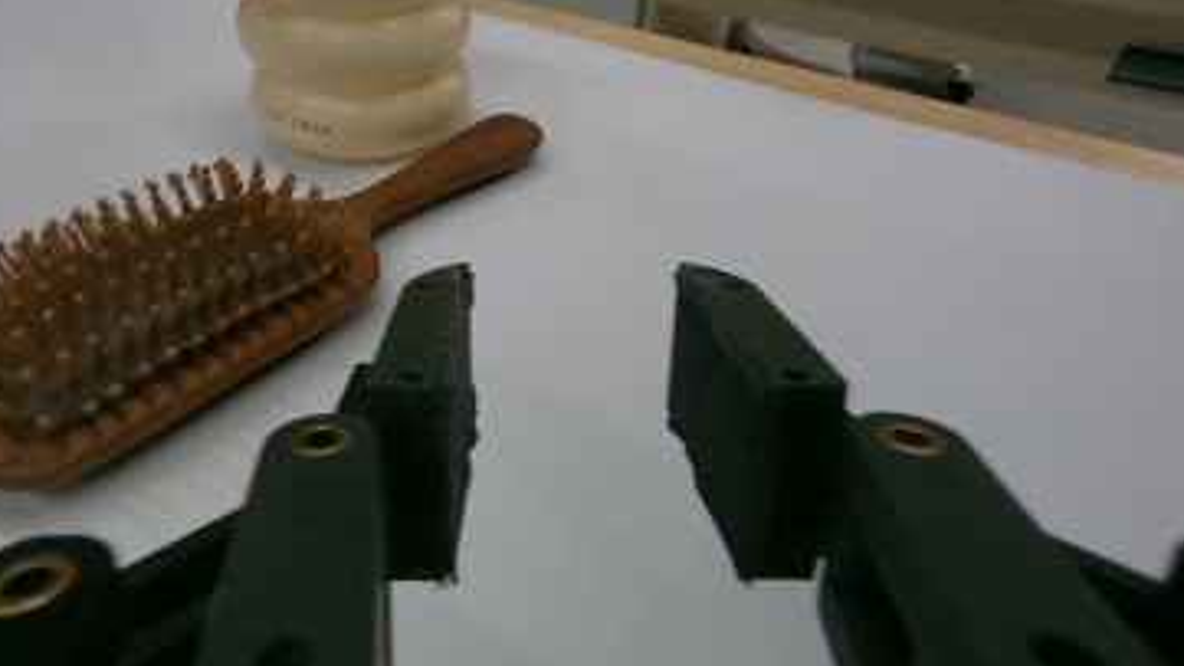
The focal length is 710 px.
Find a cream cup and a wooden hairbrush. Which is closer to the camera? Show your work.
Cream cup: pixel (349, 126), depth: about 30.7 cm
Wooden hairbrush: pixel (96, 323), depth: about 19.2 cm
Comparison: 19.2 < 30.7
Answer: wooden hairbrush
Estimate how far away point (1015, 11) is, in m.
1.152
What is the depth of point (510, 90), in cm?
39.3
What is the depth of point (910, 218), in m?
0.300
